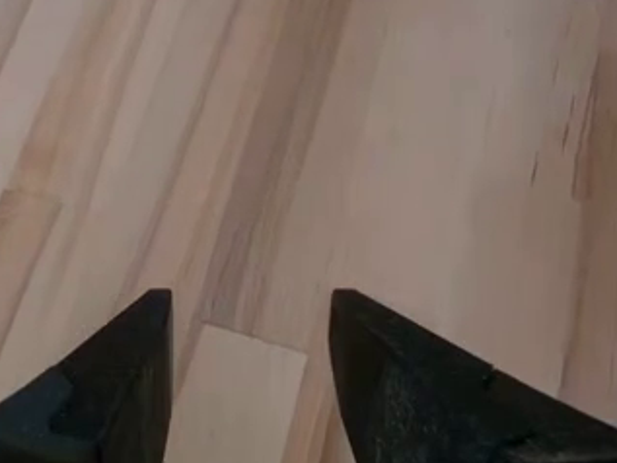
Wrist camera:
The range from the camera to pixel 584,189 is twenty-eight centimetres.
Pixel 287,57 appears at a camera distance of twenty-eight centimetres.
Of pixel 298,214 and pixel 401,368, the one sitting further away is pixel 298,214.
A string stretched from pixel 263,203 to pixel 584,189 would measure thirteen centimetres.
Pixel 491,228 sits twenty-seven centimetres from the camera.
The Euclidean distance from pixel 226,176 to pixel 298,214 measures three centimetres.
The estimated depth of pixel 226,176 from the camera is twenty-six centimetres.
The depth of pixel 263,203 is twenty-six centimetres.
